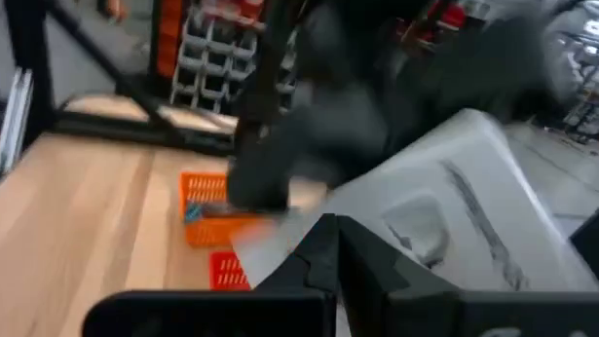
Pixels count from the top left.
(1) Depth to point <184, 97>, please. Tell me briefly.
Solution: 216.9 cm or so.
(2) Depth to point <367, 275>, please. Tell me briefly.
Solution: 6.7 cm or so.
(3) Depth to point <222, 100>, please. Tell me briefly.
Solution: 216.9 cm or so.
(4) Depth to point <193, 38>, please. Tell me briefly.
Solution: 194.5 cm or so.
